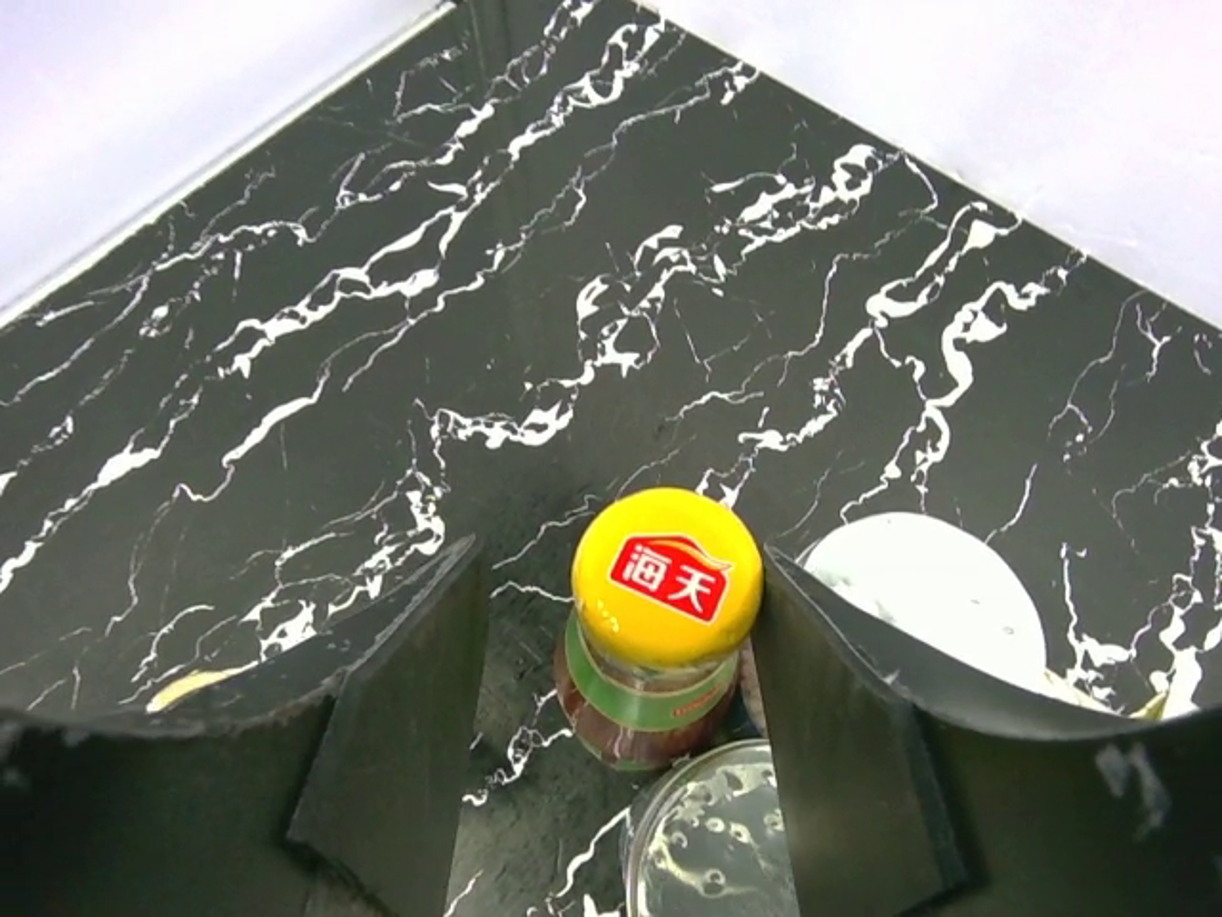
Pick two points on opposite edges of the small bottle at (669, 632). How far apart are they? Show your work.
Physical size ≈ 2.9 cm
Opposite edges: (571, 613), (739, 647)
Apparent size = √((739 − 571)² + (647 − 613)²) = 171 px
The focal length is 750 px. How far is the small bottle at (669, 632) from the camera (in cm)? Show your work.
Depth = focal length × physical size / apparent size = 750 × 2.9 / 171 = 12.7 cm
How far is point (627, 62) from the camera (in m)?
0.452
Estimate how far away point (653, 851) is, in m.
0.146
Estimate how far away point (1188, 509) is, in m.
0.335
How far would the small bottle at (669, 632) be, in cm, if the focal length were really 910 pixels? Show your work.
Depth = focal length × physical size / apparent size = 910 × 2.9 / 171 = 15.4 cm
